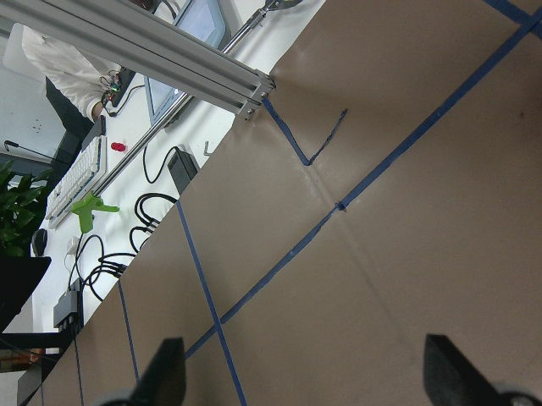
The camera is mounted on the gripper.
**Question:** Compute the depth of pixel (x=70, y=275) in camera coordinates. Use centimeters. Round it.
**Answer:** about 118 cm

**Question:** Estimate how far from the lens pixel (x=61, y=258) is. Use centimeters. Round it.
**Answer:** about 128 cm

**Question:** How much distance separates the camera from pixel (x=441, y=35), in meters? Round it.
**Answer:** about 0.39 m

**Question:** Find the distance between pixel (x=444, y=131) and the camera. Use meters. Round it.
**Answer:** about 0.37 m

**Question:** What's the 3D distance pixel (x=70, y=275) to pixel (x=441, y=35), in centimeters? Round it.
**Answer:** about 118 cm

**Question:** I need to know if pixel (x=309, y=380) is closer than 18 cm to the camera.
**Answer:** no

